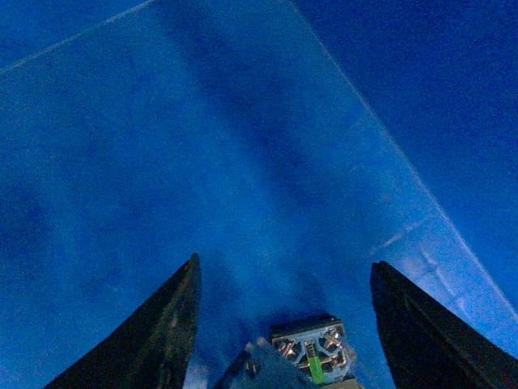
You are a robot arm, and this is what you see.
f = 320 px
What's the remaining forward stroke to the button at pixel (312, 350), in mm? Close to 16 mm.
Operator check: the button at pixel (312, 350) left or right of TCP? Going by the photo, right.
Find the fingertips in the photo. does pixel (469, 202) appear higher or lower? Pixel (469, 202) is higher in the photo.
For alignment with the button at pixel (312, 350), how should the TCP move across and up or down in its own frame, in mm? It's 17 mm to the right and 63 mm down in the gripper's frame.
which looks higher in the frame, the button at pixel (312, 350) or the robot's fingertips The robot's fingertips are higher in the frame.
